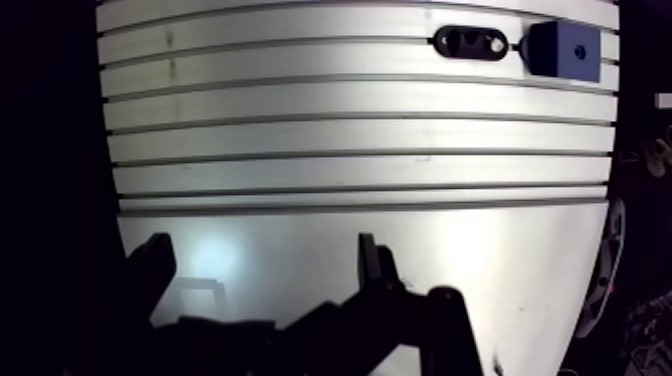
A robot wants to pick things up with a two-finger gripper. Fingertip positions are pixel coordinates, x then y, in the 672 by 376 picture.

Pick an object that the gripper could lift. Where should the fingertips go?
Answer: [[544, 81], [552, 18]]

